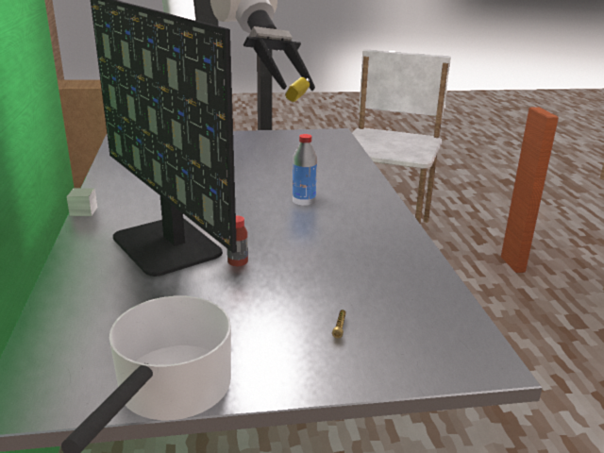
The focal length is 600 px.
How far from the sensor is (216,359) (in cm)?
82.1

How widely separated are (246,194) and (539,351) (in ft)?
4.279

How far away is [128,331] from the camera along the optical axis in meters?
0.901

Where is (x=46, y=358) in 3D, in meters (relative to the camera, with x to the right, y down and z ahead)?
(-0.400, 0.206, 0.937)

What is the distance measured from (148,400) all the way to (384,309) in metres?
0.456

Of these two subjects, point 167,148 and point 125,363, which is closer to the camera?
point 125,363

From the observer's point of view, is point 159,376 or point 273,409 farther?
point 273,409

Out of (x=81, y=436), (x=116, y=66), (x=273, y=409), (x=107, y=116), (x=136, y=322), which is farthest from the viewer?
(x=107, y=116)

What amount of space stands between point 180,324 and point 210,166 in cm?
26.3

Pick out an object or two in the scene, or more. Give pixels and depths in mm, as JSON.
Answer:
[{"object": "cube", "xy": [82, 202], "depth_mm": 1388}, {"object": "bottle", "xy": [304, 172], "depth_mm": 1450}, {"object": "bolt", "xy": [339, 325], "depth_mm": 1008}, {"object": "pot", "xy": [164, 343], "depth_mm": 958}]

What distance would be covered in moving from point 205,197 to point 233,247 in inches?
4.28

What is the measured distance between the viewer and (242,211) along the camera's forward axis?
1445 millimetres

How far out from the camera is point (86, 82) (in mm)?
2281

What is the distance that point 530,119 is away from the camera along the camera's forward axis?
2.490 m

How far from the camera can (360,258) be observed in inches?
49.23

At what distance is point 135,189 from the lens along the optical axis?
155.8 cm

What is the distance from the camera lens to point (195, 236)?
4.270 ft

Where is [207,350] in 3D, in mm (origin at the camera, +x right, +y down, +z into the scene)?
(-152, 198, 956)
